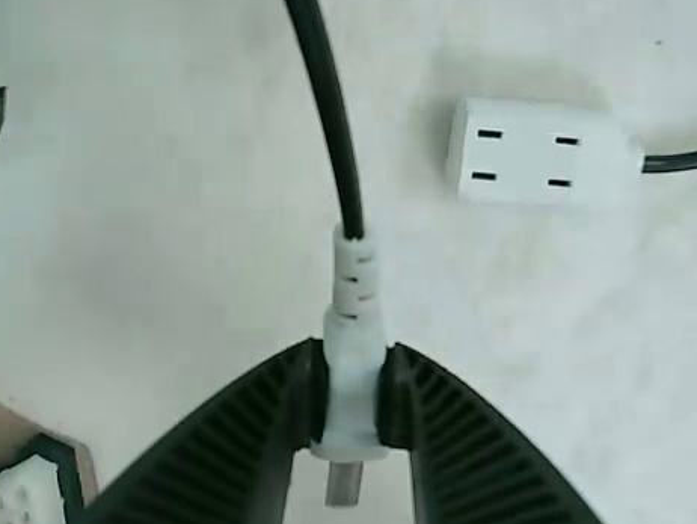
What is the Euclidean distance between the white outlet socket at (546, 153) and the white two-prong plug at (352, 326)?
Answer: 3.7 inches.
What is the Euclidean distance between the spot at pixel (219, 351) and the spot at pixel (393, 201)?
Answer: 3.1 inches.
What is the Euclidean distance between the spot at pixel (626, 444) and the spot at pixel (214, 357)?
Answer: 5.9 inches.
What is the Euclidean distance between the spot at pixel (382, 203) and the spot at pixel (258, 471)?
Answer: 5.0 inches.
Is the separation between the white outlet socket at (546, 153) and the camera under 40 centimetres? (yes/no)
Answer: Yes.
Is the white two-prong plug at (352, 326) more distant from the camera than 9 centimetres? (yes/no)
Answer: Yes.
